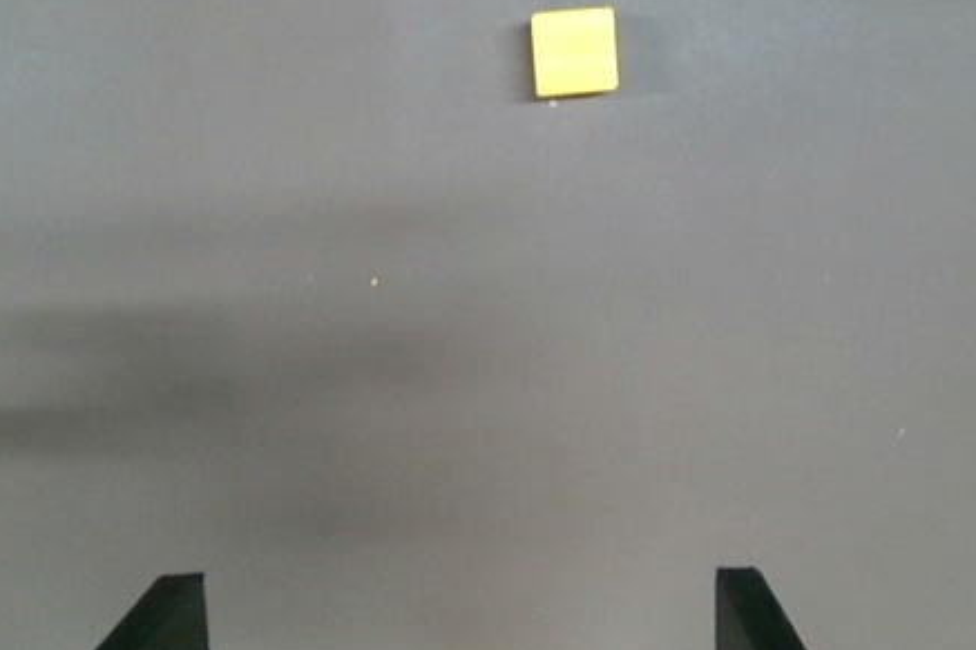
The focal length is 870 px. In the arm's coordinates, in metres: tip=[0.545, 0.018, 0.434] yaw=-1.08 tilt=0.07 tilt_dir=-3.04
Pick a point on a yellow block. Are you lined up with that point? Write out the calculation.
Yellow block: pixel (575, 43)
Where the gripper would land: (514, 241)
Error right in the picture ≈ 0.039 m
Error up in the picture ≈ 0.128 m
Picture right, in the arm's axes = (cos(yaw), sin(yaw)) = (cos(-1.08), sin(-1.08)) = (0.471, -0.882)
Picture up, in the arm's axes = (-sin(yaw), cos(yaw)) = (0.882, 0.471)
Move = error right * picture right + error up * picture up = 0.039 * (0.471, -0.882) + 0.128 * (0.882, 0.471) = (0.131, 0.026) m
Goal = tip + move = (0.545, 0.018) + (0.131, 0.026) = (0.676, 0.044) m
Distance to move = sqrt(0.131^2 + 0.026^2) = 0.134 m
Lined up (within 0.02 m)? 0.134 >= 0.02, so no
